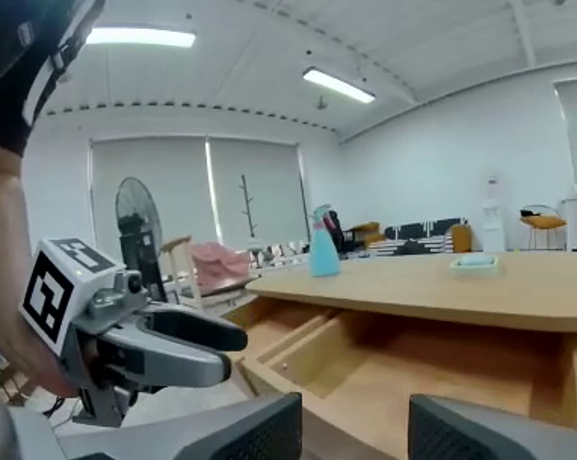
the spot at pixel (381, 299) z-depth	0.28 m
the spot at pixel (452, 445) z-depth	0.04 m
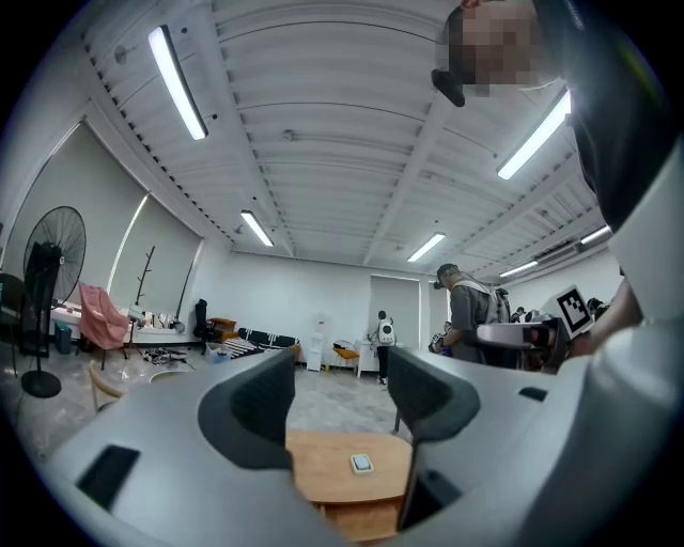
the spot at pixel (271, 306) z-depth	3.79 m
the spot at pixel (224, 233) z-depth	3.57 m
